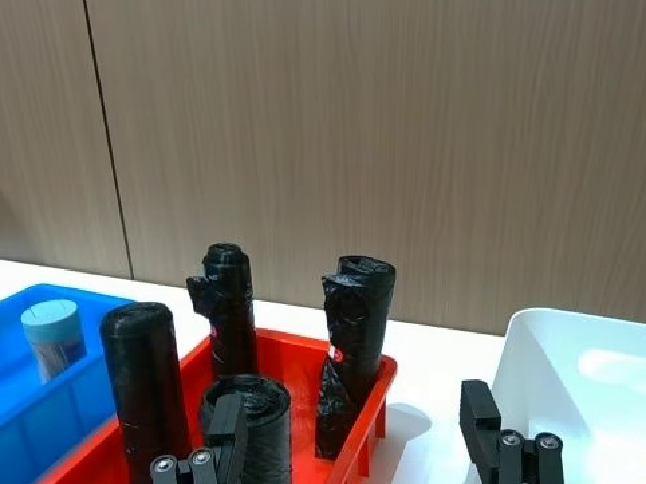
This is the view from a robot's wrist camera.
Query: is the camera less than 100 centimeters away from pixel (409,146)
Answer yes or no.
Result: Yes
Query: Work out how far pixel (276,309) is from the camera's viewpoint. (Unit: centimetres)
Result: 69.1 centimeters
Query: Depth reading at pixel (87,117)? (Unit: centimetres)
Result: 69.9 centimeters
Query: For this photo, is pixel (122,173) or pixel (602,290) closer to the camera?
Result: Pixel (602,290)
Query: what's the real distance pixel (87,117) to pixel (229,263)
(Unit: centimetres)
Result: 39.3 centimeters
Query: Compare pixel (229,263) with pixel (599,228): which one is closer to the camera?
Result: Pixel (229,263)
